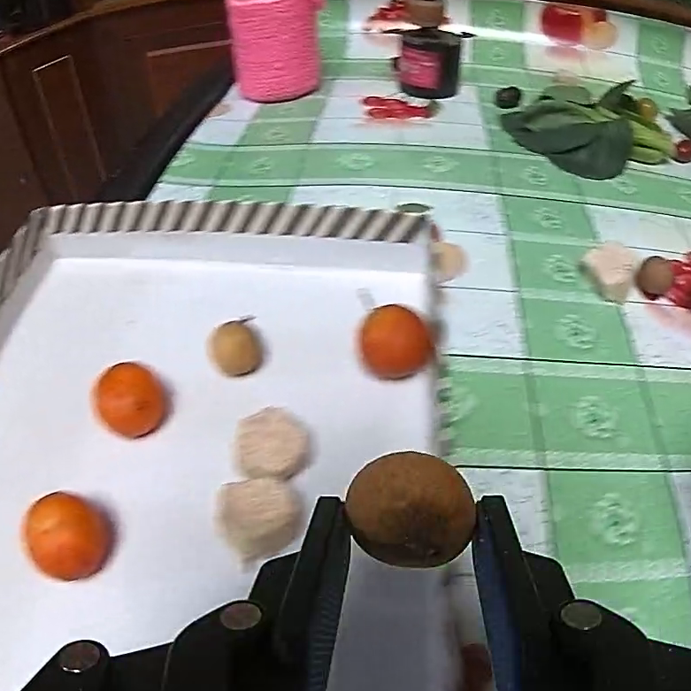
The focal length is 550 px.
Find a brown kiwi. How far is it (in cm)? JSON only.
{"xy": [410, 510], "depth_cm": 10.9}
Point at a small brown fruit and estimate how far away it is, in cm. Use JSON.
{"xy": [234, 349], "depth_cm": 22.3}
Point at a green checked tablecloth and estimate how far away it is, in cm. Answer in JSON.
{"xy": [613, 412], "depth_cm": 23.9}
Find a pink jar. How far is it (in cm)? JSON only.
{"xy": [272, 27], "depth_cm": 37.8}
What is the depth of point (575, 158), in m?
0.378
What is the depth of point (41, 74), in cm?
96.8
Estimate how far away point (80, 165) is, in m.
1.223
